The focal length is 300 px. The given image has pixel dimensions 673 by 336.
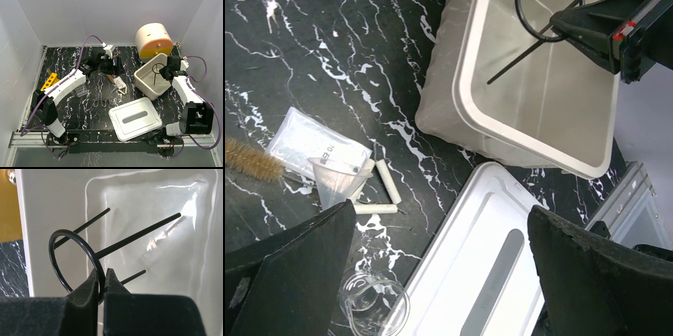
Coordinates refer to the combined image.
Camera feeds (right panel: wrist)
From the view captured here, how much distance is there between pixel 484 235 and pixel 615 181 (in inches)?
13.94

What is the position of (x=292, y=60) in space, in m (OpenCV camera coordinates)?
(-0.165, -0.113, 0.314)

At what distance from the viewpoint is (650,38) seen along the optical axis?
0.875 ft

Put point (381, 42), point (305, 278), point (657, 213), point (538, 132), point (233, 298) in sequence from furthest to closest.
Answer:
point (657, 213), point (538, 132), point (381, 42), point (305, 278), point (233, 298)

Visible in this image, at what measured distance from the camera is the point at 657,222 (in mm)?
680

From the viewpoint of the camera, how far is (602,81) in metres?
0.383

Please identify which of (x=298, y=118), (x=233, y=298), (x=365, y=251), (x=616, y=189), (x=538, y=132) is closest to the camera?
(x=233, y=298)

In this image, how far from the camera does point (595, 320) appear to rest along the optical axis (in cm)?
8.3

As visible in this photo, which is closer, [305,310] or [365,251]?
[305,310]

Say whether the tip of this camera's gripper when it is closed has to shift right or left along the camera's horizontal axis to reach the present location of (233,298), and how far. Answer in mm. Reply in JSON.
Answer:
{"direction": "left", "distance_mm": 41}

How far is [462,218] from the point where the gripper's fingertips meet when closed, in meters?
0.252

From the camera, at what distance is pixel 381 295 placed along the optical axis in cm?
34.5

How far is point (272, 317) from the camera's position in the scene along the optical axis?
77 mm

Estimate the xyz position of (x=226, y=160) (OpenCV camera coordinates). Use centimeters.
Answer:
(-19.8, -0.7, 26.2)

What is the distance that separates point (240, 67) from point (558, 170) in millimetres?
466

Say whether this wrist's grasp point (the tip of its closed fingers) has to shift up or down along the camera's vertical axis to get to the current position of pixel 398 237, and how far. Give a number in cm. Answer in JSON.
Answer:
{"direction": "down", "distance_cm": 6.3}

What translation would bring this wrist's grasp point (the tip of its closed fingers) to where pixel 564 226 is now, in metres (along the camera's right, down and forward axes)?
(0.046, 0.002, -0.040)

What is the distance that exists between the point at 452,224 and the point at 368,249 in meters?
0.108

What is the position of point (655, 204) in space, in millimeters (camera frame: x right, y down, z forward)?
(464, 82, 679)

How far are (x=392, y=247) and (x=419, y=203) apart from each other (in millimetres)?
64

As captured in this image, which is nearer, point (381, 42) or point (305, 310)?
point (305, 310)

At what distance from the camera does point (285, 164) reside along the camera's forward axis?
0.986 ft

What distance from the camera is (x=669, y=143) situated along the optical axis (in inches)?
23.14

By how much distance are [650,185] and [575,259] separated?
0.704m

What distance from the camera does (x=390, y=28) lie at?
1.233 feet

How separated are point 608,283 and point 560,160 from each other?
0.781 ft

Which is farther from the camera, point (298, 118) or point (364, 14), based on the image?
point (364, 14)
